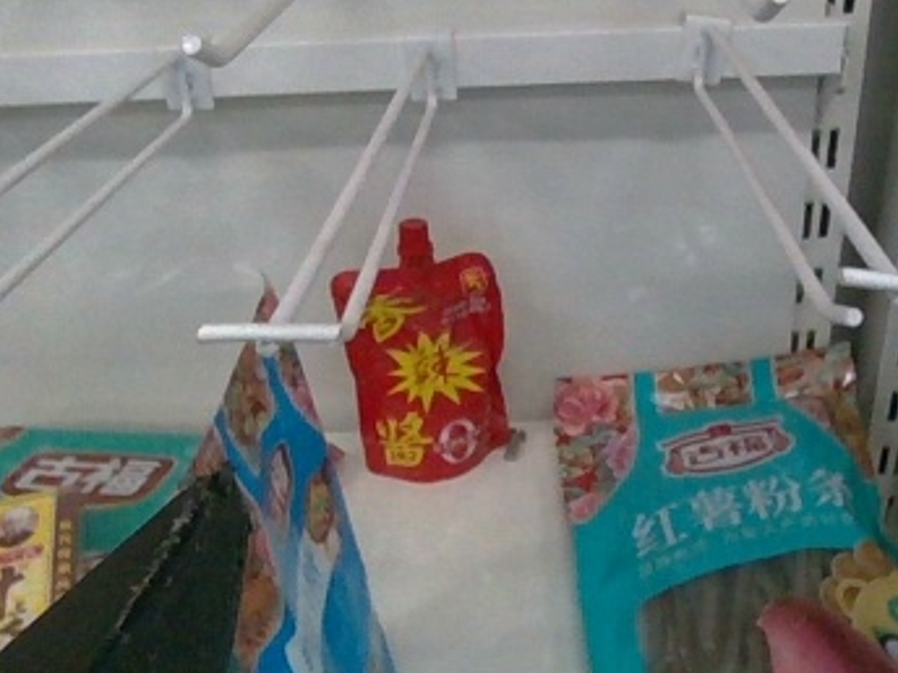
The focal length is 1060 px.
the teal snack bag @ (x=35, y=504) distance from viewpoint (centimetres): 54.0
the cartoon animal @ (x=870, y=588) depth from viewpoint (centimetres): 52.5
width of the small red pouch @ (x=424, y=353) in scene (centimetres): 9.3
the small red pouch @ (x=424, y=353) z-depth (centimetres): 63.3
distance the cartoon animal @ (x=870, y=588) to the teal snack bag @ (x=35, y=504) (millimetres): 426
